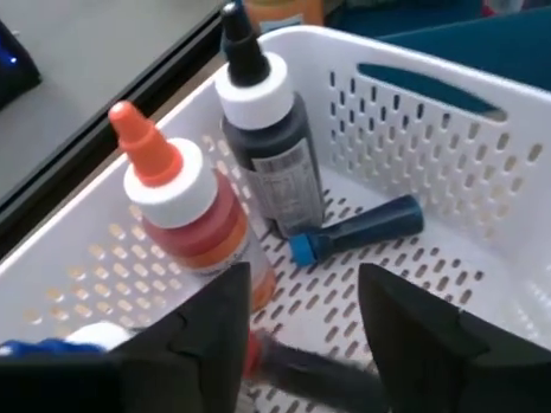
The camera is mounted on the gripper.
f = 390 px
> Is the basket located at (525, 181) to the gripper's left or to its right?
Right, no doubt.
> how much further forward from the gripper tips to the basket located at (525, 181)
[cm]
Roughly 4.5 centimeters.
